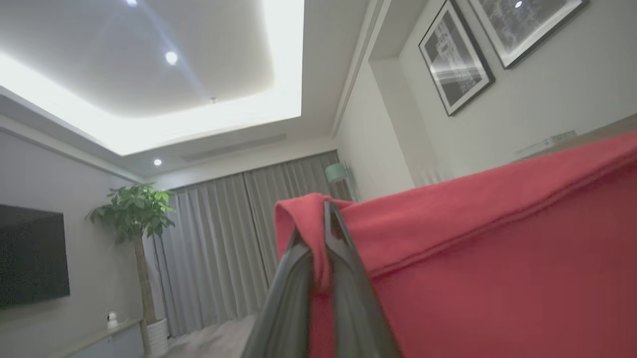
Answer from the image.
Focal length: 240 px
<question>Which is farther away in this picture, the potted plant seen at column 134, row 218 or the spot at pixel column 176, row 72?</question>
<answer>potted plant seen at column 134, row 218</answer>
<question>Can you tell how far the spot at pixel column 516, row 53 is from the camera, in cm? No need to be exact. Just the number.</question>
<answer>114</answer>
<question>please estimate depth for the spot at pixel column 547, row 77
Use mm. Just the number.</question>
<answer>1052</answer>
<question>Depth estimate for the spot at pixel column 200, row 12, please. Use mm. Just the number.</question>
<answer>1680</answer>
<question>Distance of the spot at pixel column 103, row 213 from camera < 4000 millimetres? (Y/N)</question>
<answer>Y</answer>
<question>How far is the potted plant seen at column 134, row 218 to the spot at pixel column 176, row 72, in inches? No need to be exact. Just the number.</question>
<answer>66</answer>
